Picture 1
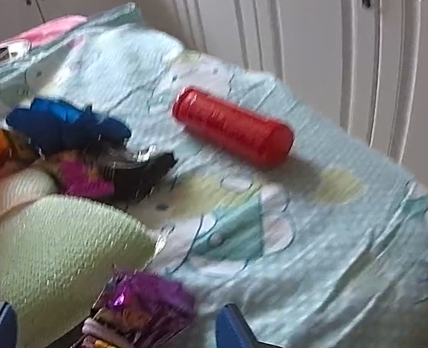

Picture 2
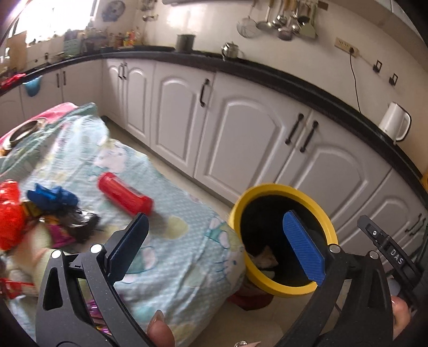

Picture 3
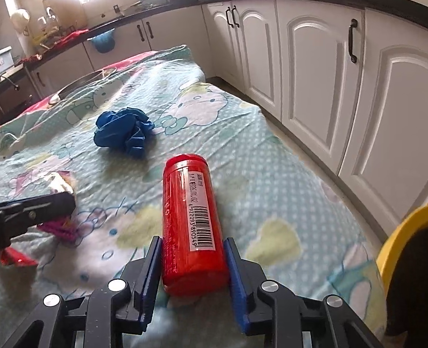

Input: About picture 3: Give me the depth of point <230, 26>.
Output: The camera is 103.0 centimetres from point <230, 26>.
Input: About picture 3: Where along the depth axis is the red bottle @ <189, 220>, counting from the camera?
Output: It's about 10.8 centimetres away.
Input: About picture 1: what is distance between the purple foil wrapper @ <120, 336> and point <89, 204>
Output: Best guess: 7.5 centimetres.
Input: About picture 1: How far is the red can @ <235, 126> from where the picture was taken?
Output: 24.9 centimetres or so.
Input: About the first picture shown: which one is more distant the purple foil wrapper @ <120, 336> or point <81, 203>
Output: Point <81, 203> is deeper.
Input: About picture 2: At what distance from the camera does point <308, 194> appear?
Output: About 58.5 centimetres.
